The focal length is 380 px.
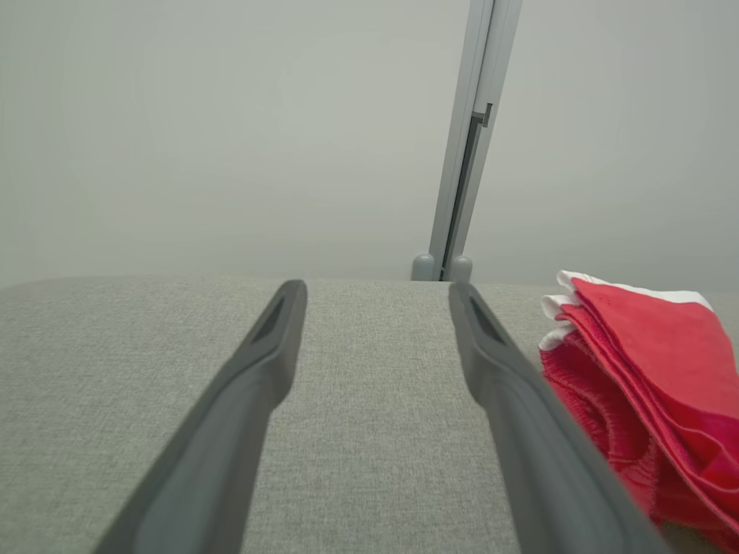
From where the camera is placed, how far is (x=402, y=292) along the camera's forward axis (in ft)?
1.160

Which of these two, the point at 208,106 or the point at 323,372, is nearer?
the point at 323,372

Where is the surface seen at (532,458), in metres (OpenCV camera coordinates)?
(0.026, 0.029, 0.059)

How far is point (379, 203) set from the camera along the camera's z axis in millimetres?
626

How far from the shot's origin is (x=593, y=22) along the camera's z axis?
0.483 m

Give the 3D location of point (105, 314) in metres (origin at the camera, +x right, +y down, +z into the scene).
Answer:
(-0.213, 0.030, 0.311)

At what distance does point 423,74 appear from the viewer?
523 mm

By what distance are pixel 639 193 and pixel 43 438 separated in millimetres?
792

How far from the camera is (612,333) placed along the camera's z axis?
177 mm

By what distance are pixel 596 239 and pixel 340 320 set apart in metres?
0.569

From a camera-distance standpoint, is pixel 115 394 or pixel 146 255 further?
pixel 146 255

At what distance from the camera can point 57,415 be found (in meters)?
0.222

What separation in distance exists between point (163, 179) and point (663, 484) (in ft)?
2.252

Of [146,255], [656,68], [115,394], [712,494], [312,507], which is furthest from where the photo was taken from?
[146,255]

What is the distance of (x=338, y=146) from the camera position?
57.7 centimetres

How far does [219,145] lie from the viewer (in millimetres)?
579

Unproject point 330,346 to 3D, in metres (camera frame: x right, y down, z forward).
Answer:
(-0.028, 0.051, 0.280)

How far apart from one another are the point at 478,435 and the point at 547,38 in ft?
1.776

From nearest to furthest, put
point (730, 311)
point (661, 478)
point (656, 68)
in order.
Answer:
1. point (661, 478)
2. point (730, 311)
3. point (656, 68)

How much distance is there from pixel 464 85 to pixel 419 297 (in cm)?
36.4

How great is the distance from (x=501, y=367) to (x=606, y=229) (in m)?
0.708

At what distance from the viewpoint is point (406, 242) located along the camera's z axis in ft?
2.176

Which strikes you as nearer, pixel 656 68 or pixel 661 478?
pixel 661 478
